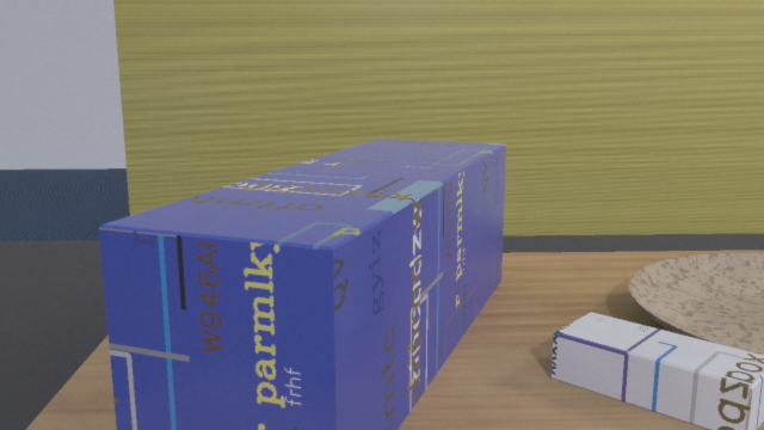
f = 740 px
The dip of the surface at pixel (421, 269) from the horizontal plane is 90 deg.
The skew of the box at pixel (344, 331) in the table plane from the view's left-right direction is 70 deg.
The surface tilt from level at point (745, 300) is 0 deg.
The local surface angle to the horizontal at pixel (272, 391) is 90 deg.
